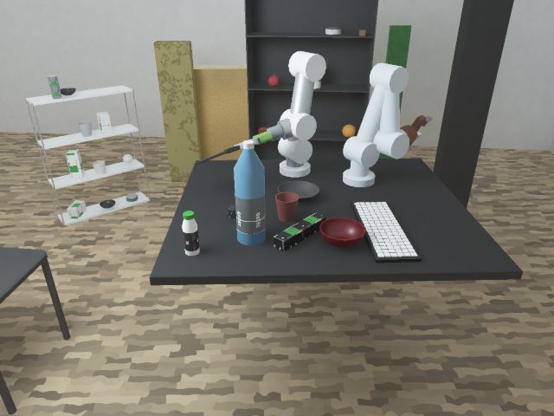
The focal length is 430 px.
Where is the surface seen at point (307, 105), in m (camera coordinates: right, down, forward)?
(0.116, -0.386, 1.609)

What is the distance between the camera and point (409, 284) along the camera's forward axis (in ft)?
7.502

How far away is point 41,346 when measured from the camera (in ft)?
6.231

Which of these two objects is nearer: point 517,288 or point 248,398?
point 248,398

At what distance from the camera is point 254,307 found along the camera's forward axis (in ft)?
6.981

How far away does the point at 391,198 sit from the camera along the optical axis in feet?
5.185

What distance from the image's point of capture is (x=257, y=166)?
1.194 m

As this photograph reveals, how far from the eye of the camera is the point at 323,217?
1.372m

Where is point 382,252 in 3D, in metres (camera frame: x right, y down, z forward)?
(0.302, 0.128, 1.226)

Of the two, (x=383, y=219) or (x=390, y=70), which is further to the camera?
(x=390, y=70)

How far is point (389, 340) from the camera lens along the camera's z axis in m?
1.929

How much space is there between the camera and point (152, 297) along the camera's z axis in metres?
2.194

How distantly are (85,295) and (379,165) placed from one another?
1614 mm

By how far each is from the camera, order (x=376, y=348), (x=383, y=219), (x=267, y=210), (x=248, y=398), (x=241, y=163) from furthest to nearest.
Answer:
(x=376, y=348), (x=248, y=398), (x=267, y=210), (x=383, y=219), (x=241, y=163)

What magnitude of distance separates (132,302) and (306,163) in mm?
1143

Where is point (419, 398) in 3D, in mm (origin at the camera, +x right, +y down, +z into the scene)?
(552, 737, 1657)

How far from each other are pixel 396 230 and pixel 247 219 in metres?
0.470

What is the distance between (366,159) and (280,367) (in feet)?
3.042

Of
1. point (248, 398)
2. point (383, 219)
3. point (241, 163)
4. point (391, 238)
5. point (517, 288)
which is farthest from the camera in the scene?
point (517, 288)

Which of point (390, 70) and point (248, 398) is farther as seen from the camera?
point (248, 398)

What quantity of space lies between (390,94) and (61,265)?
201.8cm

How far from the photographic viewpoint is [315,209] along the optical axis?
1.501 meters

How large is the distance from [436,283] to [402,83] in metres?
1.199
